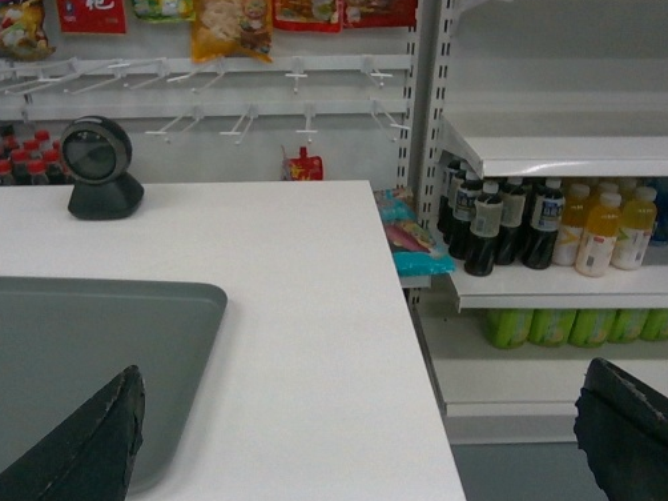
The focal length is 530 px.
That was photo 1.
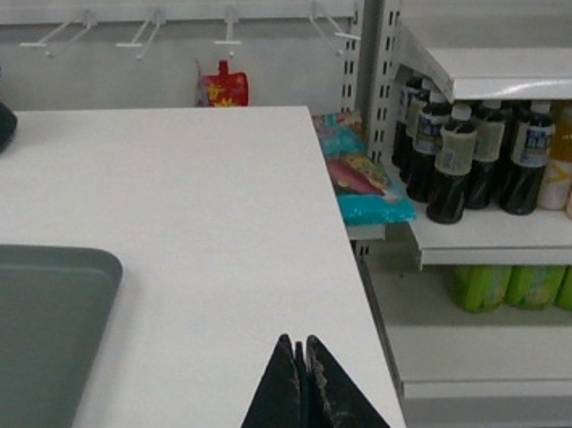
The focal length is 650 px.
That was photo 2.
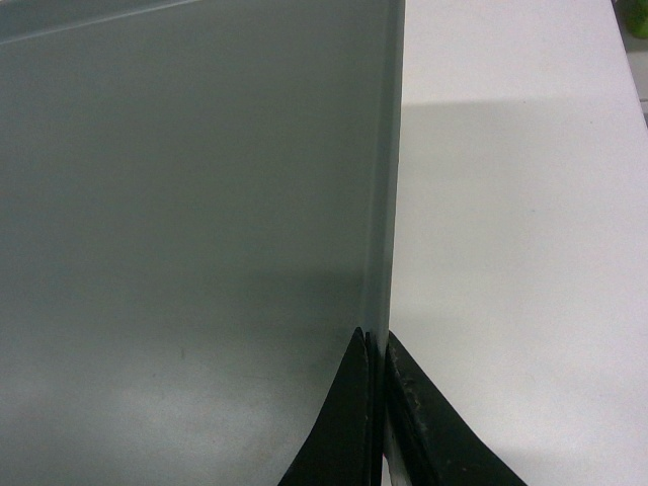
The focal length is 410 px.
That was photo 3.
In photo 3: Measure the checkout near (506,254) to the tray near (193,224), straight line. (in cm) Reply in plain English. roughly 19.3 centimeters
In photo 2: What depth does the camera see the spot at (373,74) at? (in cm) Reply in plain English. 128.1 centimeters from the camera.
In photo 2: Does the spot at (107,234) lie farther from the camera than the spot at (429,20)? no
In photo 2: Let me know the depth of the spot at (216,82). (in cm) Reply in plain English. I'd estimate 119.9 centimeters.
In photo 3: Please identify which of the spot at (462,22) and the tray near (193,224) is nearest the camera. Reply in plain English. Looks like the tray near (193,224).
